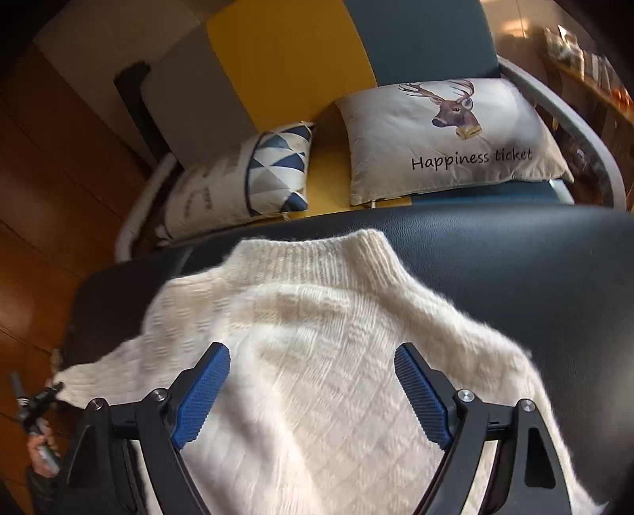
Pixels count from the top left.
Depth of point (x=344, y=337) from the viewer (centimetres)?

Roughly 17.3 centimetres.

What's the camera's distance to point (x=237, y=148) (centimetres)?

55.1 centimetres, roughly.

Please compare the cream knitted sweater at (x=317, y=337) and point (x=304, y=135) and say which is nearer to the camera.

Should be the cream knitted sweater at (x=317, y=337).

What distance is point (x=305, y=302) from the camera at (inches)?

Estimated at 7.5 inches.

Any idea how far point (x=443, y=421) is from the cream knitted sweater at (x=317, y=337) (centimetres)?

Somewhere around 12.5 centimetres.

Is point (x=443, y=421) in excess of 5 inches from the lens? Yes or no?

No

